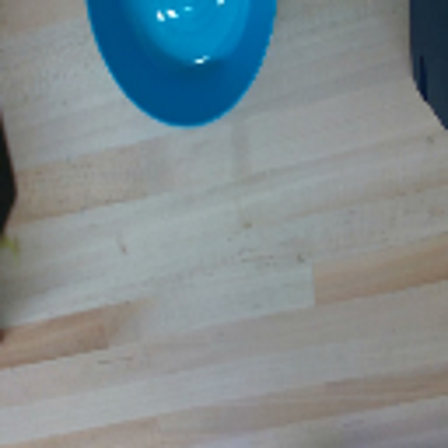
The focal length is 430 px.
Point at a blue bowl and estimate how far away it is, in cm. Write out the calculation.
Location: (183, 57)
Endpoints: (106, 63), (260, 63)
Size in pixels = 260 - 106 = 154 px
Real size ≈ 10.5 cm
Distance = focal length * real size / size in pixels = 430 * 10.5 / 154 = 29.3 cm
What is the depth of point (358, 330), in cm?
41.0
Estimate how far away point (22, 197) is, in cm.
35.7
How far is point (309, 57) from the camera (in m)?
0.318
